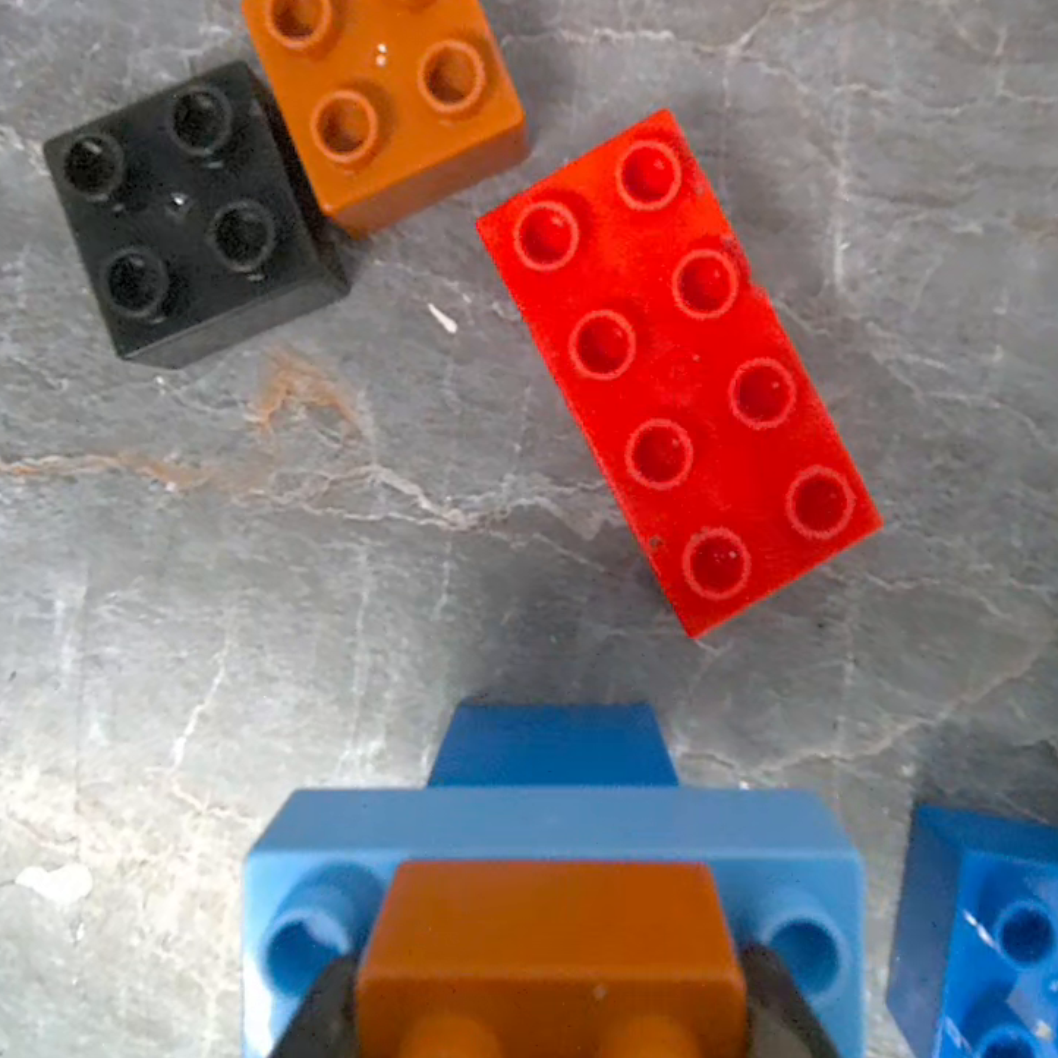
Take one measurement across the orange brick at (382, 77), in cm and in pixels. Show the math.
Physical size: about 3.1 cm
Opposite edges: (286, 118), (492, 32)
Size in the image = sqrt((492 - 286)^2 + (118 - 32)^2) = 223 px
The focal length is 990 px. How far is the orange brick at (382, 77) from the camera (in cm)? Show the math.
Depth = focal length * physical size / size in the image = 990 * 3.1 / 223 = 13.8 cm
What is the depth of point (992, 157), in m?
0.158
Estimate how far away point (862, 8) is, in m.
0.158
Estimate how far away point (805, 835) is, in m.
0.099
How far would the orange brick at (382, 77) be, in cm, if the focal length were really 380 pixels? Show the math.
Depth = focal length * physical size / size in the image = 380 * 3.1 / 223 = 5.3 cm
